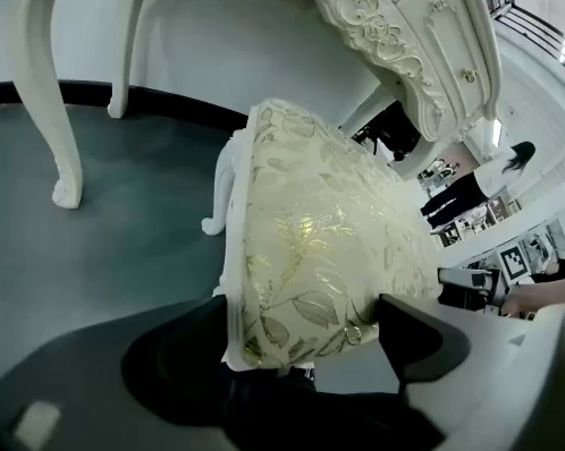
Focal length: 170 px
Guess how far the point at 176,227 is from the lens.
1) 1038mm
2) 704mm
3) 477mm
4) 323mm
3
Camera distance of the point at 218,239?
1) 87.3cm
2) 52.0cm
2
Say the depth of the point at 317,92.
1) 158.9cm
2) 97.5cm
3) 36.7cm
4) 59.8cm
4
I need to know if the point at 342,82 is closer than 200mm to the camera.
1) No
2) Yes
1
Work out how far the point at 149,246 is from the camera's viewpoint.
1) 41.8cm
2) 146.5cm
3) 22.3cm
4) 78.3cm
1
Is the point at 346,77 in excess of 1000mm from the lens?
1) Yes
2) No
2
